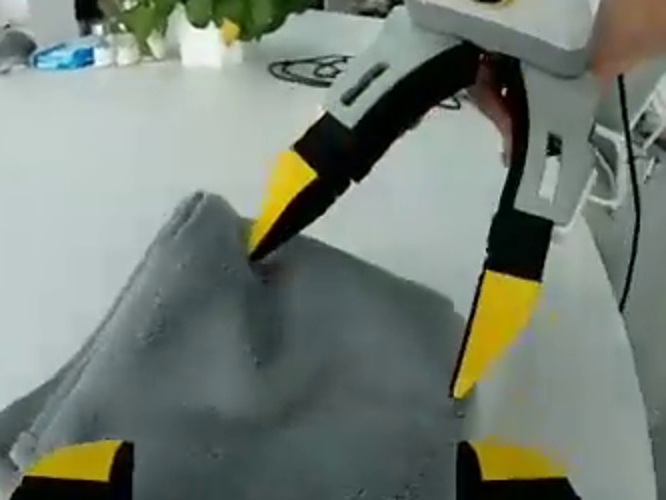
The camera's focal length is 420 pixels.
(1) Work out how far the spot at column 483, row 293 is from the camera's viewpoint.
Solution: 153 mm.
(2) I want the depth gap: how far behind the spot at column 387, row 97 is the spot at column 155, row 107?
Solution: 320 mm.
(3) What's the camera's distance to the spot at column 29, row 363?
Solution: 183 mm.
(4) please estimate depth for the spot at column 435, row 253
Solution: 307 mm.
(5) So which is further, the spot at column 441, row 155 or the spot at column 617, row 411?
Solution: The spot at column 441, row 155.
(6) What distance is there between the spot at column 387, row 97 and the spot at column 483, row 293?
Solution: 95 mm.
